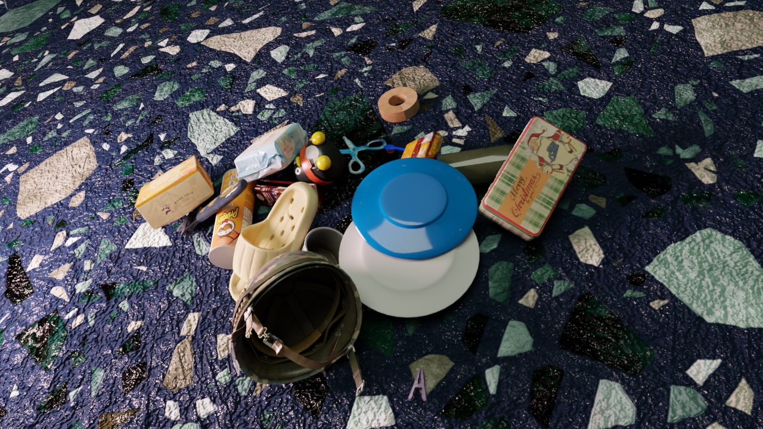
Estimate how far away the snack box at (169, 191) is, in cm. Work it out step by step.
Edge pixels: (141, 215), (207, 172)
Physical size across the line of sight: about 17.1 cm
Size in pixels = sqrt((207 - 141)^2 + (215 - 172)^2) = 79 px
Focal length: about 550 px
Distance from the camera = focal length * physical size / size in pixels = 550 * 17.1 / 79 = 119.1 cm
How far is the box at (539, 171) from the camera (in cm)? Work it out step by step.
Edge pixels: (562, 130), (505, 228)
Physical size across the line of sight: about 20.0 cm
Size in pixels = sqrt((562 - 505)^2 + (228 - 130)^2) = 113 px
Distance from the camera = focal length * physical size / size in pixels = 550 * 20.0 / 113 = 97.3 cm
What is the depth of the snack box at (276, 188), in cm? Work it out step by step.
Edge pixels: (254, 192), (322, 195)
Physical size across the line of sight: about 14.4 cm
Size in pixels = sqrt((322 - 254)^2 + (195 - 192)^2) = 68 px
Distance from the camera = focal length * physical size / size in pixels = 550 * 14.4 / 68 = 116.5 cm
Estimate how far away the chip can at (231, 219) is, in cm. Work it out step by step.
Edge pixels: (236, 171), (217, 267)
Physical size across the line of sight: about 20.2 cm
Size in pixels = sqrt((236 - 217)^2 + (267 - 171)^2) = 98 px
Distance from the camera = focal length * physical size / size in pixels = 550 * 20.2 / 98 = 113.4 cm
